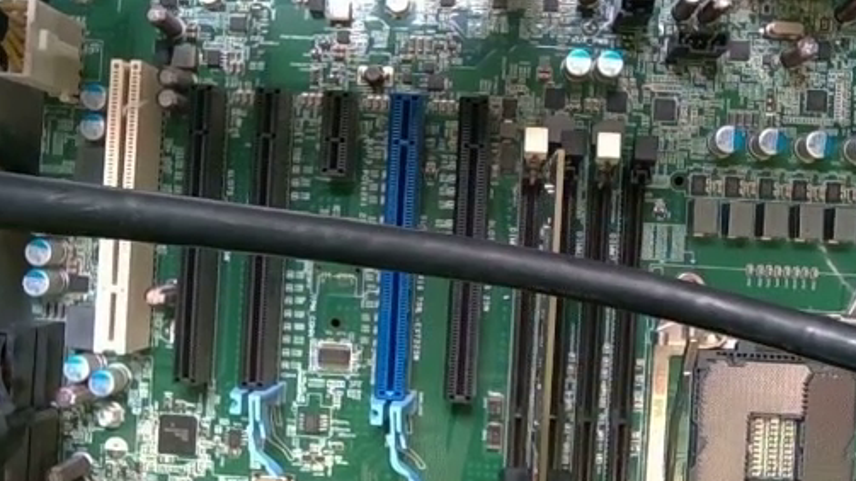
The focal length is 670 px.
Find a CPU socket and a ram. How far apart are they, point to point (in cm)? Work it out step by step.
CPU socket: pixel (771, 444), depth ≈ 20.2 cm
Ram: pixel (543, 332), depth ≈ 20.3 cm
Offset in the image plane ≈ 7.8 cm
Depth offset = 20.3 - 20.2 = 0.1 cm
Total distance = √(offset in the image plane² + depth offset²) = √(7.8² + 0.1²) = 7.8 cm
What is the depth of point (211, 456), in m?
0.21
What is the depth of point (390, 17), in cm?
20.8
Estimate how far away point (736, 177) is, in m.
0.20
